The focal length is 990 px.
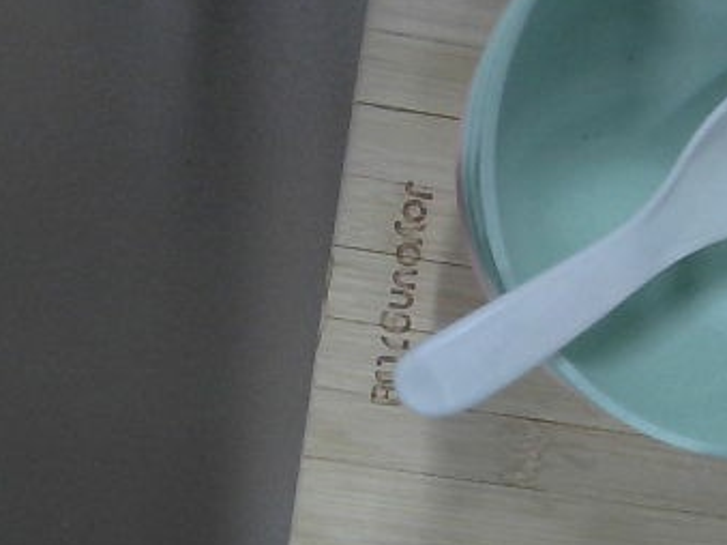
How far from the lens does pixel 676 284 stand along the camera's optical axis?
259 millimetres

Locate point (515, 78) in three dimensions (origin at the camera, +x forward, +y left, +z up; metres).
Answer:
(0.222, -0.034, 0.043)

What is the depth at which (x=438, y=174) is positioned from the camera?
0.32 metres

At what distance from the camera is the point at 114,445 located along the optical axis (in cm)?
32.4

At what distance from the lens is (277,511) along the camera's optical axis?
0.32m

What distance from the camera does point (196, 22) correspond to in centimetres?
32.6

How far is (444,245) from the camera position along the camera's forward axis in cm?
31.4

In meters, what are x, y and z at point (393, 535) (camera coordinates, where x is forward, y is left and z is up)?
(0.313, -0.009, -0.084)

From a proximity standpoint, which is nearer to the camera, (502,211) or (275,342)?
(502,211)

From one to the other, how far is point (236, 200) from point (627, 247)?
14.7cm

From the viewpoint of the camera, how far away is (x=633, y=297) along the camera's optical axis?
0.26 metres

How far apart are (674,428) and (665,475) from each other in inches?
3.93

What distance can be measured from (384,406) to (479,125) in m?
0.12

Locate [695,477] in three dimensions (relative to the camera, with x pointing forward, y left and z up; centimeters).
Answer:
(31.2, -10.8, -6.7)

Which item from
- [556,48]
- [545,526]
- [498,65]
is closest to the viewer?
[498,65]

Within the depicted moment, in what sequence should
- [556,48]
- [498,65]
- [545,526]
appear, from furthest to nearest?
1. [545,526]
2. [556,48]
3. [498,65]

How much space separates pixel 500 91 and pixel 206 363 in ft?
0.50

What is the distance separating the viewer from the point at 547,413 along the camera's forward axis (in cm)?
31.3

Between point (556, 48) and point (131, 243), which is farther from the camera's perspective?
point (131, 243)

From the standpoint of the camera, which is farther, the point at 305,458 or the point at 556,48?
the point at 305,458

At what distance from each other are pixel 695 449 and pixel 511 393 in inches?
3.90

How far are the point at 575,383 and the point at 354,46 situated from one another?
15.3cm

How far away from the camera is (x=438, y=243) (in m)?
0.31
